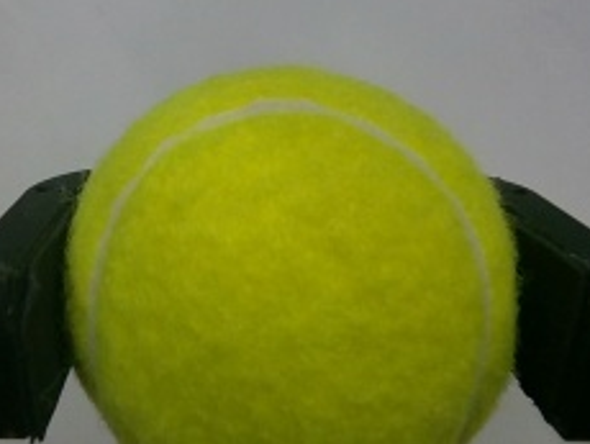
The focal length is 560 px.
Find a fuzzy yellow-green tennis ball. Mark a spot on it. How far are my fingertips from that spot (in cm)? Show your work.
Where the fingertips would meet: pixel (271, 209), depth ≈ 11.2 cm
Fuzzy yellow-green tennis ball: pixel (291, 281), depth ≈ 5.9 cm
Forward = object depth - fingertip depth = 5.9 - 11.2 = -5.3 cm
Right of the fingertips ≈ -0.2 cm
Down from the fingertips ≈ 0.4 cm
Distance = √(forward² + right² + down²) = √((-5.3)² + (-0.2)² + 0.4²) = 5.3 cm
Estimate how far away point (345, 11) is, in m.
0.233
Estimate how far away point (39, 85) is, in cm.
21.3
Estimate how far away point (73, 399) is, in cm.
16.7
